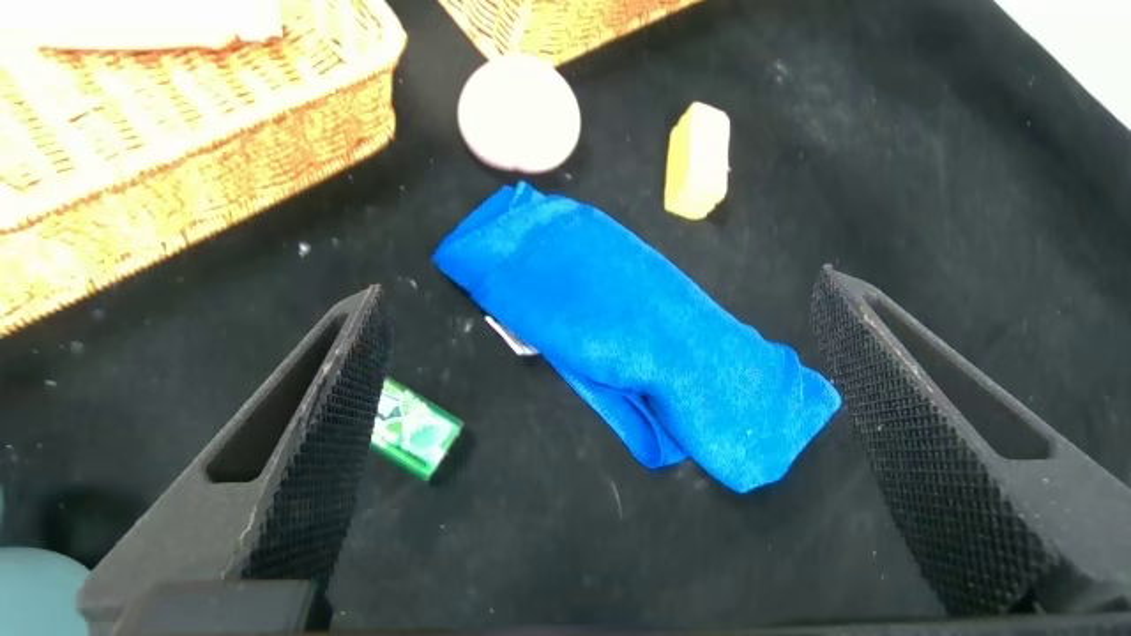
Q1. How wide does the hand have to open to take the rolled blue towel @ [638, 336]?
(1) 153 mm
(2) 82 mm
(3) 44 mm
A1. 2

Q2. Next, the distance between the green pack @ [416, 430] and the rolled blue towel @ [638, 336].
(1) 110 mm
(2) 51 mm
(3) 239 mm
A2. 1

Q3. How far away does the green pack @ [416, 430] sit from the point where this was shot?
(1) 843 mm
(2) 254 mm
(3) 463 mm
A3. 2

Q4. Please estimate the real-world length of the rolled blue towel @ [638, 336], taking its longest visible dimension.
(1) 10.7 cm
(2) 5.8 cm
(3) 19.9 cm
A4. 3

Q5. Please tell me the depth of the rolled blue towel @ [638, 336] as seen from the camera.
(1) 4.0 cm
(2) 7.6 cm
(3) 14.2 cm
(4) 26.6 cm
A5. 4

